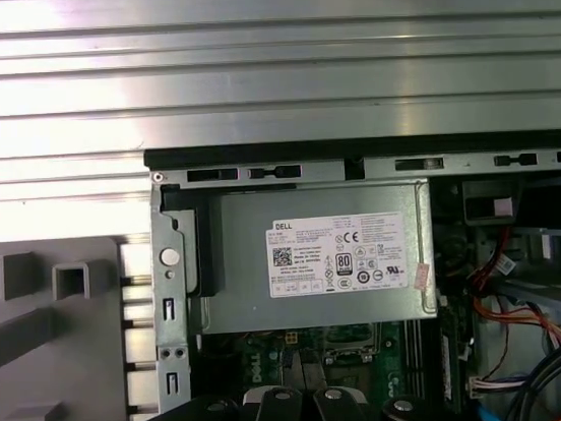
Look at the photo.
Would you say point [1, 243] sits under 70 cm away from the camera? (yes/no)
Yes.
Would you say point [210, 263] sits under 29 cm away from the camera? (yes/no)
Yes.
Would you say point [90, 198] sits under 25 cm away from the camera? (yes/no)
No.
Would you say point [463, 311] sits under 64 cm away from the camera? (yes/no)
Yes.
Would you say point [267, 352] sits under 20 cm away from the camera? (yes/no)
No.
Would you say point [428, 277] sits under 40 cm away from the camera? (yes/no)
Yes.
